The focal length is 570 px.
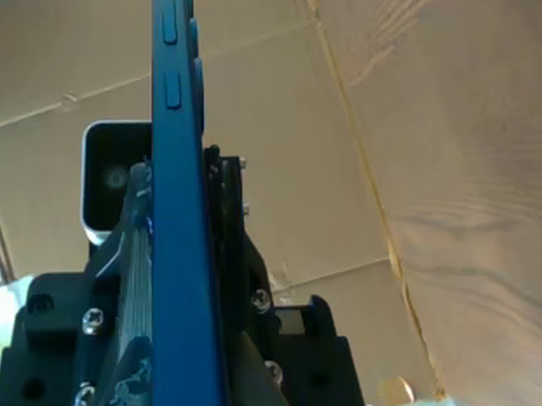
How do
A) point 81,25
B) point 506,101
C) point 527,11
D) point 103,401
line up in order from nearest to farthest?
point 103,401 → point 527,11 → point 506,101 → point 81,25

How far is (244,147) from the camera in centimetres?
87.1

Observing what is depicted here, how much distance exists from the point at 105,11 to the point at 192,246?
0.866 meters

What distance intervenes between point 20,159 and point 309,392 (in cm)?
79.6

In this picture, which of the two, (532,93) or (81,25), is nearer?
(532,93)

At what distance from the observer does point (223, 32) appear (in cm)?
86.5

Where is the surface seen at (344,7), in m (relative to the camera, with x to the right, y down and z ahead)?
(0.089, -0.246, 0.724)

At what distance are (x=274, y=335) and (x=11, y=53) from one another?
0.838 m

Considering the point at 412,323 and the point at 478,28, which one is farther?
the point at 412,323

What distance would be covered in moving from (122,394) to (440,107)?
0.494 metres

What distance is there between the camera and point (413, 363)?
35.14 inches

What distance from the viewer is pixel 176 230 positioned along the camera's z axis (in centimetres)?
8.1

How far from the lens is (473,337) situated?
2.149ft

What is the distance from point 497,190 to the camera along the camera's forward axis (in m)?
0.472

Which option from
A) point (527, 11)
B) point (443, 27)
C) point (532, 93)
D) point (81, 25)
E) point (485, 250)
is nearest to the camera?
point (527, 11)

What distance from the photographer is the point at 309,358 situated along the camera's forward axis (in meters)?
0.177

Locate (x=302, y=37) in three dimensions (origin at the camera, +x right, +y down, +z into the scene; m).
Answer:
(0.045, -0.254, 0.875)

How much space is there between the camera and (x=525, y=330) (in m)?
0.509

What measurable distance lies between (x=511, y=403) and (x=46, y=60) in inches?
29.90

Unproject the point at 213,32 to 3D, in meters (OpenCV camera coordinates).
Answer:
(-0.091, -0.265, 0.864)

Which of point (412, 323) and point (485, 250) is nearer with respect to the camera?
point (485, 250)

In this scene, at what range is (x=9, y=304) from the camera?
85.2 centimetres

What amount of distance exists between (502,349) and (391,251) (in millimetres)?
321
